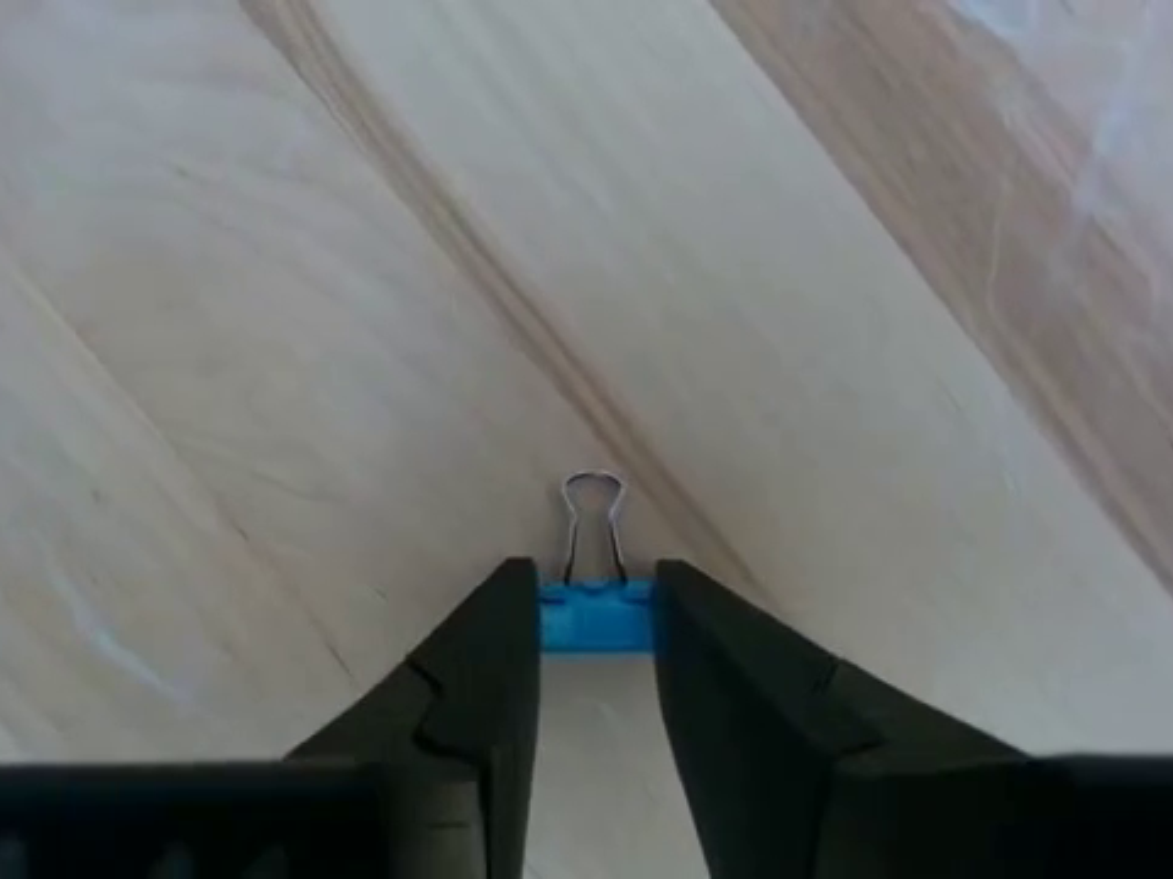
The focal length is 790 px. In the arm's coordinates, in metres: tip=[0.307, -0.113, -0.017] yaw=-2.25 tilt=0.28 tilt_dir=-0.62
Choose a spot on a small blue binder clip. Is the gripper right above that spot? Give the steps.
Small blue binder clip: at (597, 618)
Going straight down, the gripper lands at: (585, 585)
Offset right in the picture ~ 0.000 m
Offset up in the picture ~ -0.002 m
Picture right, in the arm's axes = (cos(yaw), sin(yaw)) = (cos(-2.25), sin(-2.25)) = (-0.628, -0.778)
Picture up, in the arm's axes = (-sin(yaw), cos(yaw)) = (0.778, -0.628)
Move = offset right * picture right + offset up * picture up = 0.000 * (-0.628, -0.778) + (-0.002) * (0.778, -0.628) = (-0.002, 0.001) m
Target = tip + move = (0.307, -0.113) + (-0.002, 0.001) = (0.305, -0.112) m
Length of the move = sqrt((-0.002)**2 + 0.001**2) = 0.002 m
Lined up (within 0.02 m)? 0.002 < 0.02, so yes
